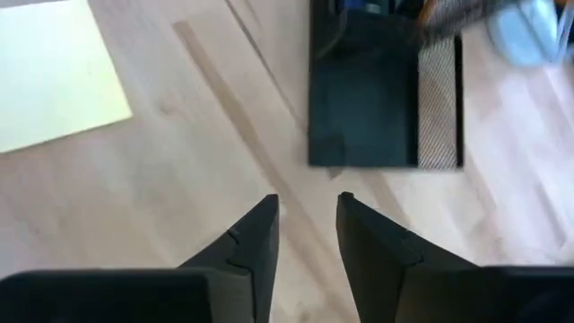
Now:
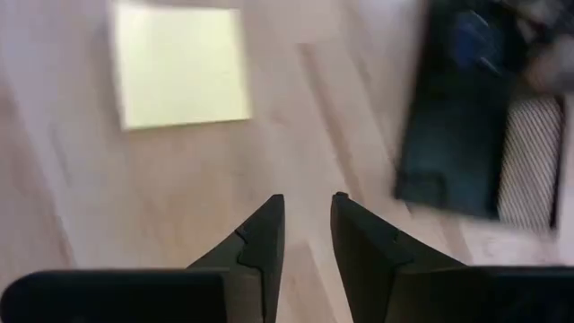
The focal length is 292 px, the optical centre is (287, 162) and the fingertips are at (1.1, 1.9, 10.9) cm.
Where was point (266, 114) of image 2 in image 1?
[152, 106]
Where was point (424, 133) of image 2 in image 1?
[330, 93]
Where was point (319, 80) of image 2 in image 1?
[206, 58]
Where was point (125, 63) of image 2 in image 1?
out of view
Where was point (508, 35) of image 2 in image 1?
out of view
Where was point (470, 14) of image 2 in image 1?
out of view
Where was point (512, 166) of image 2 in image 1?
[425, 115]
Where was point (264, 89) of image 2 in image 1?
[144, 80]
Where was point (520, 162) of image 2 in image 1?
[431, 109]
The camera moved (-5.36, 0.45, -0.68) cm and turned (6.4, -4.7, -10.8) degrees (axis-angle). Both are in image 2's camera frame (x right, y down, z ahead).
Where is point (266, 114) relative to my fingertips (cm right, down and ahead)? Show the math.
Match in image 1: (152, 106)
Lens distortion: small
Without the rotation = (152, 106) rotated by (-6.4, 4.7, 10.8) degrees = (191, 120)
Shift in x = 191 − 266 = -75 px
Pixels from centre = 191 − 287 = -96 px
Depth = (focal length × move right − pixels from centre × move ahead) / shift = (292 × (-5.36) − (-96) × (-0.68)) / (-75) = (-1565.12 − 65.28) / (-75) = -1630.4 / (-75) = 21.7 cm
Right of the camera = (x − centre x) × depth / focal length = (266 − 287) × 21.7 / 292 = -1.6 cm
Down from the camera = (y − centre y) × depth / focal length = (114 − 162) × 21.7 / 292 = -3.6 cm
Offset = (right, down, depth) − fingertips = (-1.6, -3.6, 21.7) − (1.1, 1.9, 10.9) = (-2.7, -5.5, 10.8) cm
Is that point where the fingertips would close? no
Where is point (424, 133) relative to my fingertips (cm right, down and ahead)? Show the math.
Match in image 1: (330, 93)
Lens distortion: small
Without the rotation = (330, 93) rotated by (-6.4, 4.7, 10.8) degrees = (363, 137)
Shift in x = 363 − 424 = -61 px
Pixels from centre = 363 − 287 = 76 px
Depth = (focal length × move right − pixels from centre × move ahead) / shift = (292 × (-5.36) − 76 × (-0.68)) / (-61) = (-1565.12 − (-51.68)) / (-61) = -1513.44 / (-61) = 24.8 cm
Right of the camera = (x − centre x) × depth / focal length = (424 − 287) × 24.8 / 292 = 11.6 cm
Down from the camera = (y − centre y) × depth / focal length = (133 − 162) × 24.8 / 292 = -2.5 cm
Offset = (right, down, depth) − fingertips = (11.6, -2.5, 24.8) − (1.1, 1.9, 10.9) = (10.5, -4.4, 13.9) cm
Is that point where the fingertips would close? no
